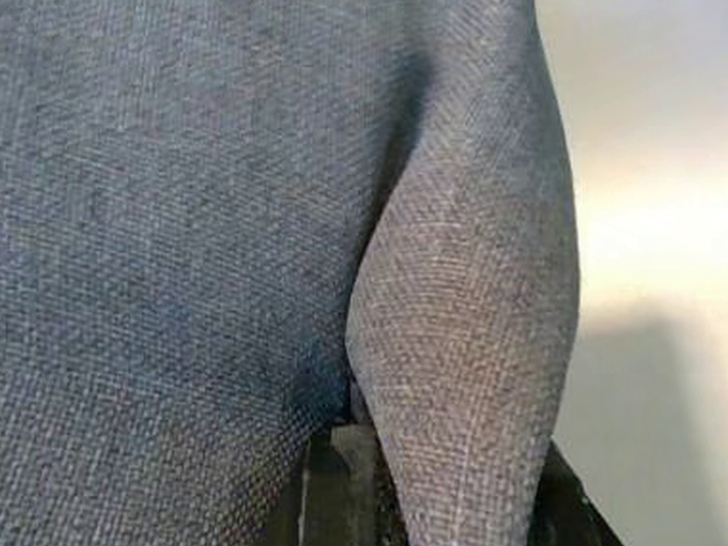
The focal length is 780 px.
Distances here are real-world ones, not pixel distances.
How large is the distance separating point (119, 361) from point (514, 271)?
0.047m

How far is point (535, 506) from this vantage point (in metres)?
0.074

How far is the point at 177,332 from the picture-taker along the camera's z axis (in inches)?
3.69

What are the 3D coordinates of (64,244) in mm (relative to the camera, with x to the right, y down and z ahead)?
(-35, -3, 91)

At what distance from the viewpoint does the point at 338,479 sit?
78mm

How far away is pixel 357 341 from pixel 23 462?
4.0 cm

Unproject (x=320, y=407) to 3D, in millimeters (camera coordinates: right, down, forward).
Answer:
(-6, 18, 102)

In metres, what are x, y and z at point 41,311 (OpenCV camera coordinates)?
(-0.037, 0.004, 0.087)

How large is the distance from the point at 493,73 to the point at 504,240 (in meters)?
0.033

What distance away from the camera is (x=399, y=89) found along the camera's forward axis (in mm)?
121

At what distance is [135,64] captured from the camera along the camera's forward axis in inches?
4.14

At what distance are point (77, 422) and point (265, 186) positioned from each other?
0.039 meters

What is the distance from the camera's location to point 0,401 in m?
0.081

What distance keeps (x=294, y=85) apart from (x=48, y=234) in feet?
0.137

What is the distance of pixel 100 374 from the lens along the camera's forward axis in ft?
0.288

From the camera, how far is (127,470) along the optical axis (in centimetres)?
8.5

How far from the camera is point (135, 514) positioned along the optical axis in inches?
3.30

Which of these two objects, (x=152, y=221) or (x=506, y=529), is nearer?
(x=506, y=529)

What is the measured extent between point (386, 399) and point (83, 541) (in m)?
0.036

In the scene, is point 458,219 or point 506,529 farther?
point 458,219
